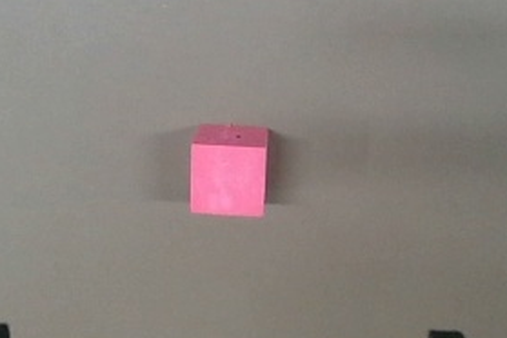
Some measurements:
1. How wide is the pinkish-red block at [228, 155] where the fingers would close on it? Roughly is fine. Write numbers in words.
Six centimetres
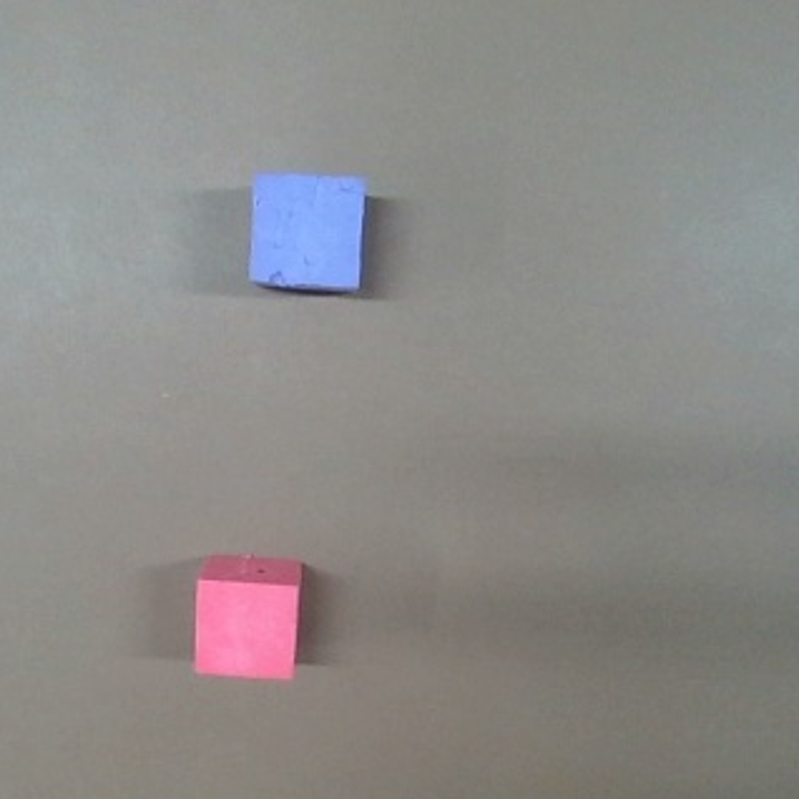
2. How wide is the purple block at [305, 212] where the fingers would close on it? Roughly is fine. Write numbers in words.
Six centimetres
